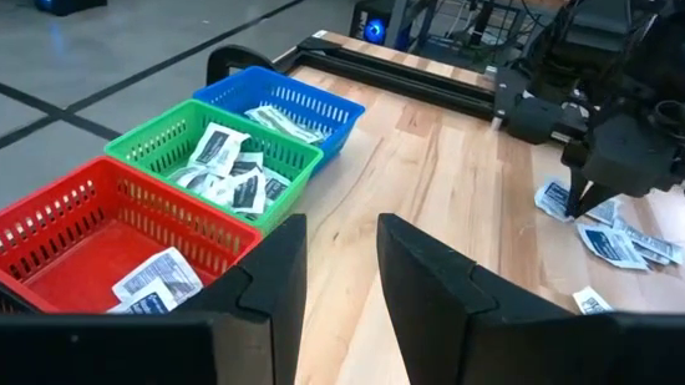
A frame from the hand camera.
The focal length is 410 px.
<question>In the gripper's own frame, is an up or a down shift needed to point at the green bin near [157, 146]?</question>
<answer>down</answer>
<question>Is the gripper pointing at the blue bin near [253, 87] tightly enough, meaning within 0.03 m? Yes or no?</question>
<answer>no</answer>
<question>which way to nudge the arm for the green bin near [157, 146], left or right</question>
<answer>left</answer>
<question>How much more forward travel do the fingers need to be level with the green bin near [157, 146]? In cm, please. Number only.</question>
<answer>26.0</answer>
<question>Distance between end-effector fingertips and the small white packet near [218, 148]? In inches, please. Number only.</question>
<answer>11.3</answer>
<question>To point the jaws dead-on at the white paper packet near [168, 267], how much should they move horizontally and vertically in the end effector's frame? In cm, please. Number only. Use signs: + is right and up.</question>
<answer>[-10.6, -10.6]</answer>
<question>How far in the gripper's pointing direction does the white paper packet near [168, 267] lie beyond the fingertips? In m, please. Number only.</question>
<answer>0.139</answer>
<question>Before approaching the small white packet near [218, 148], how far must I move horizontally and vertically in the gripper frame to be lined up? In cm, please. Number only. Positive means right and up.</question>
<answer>[-9.5, -6.0]</answer>
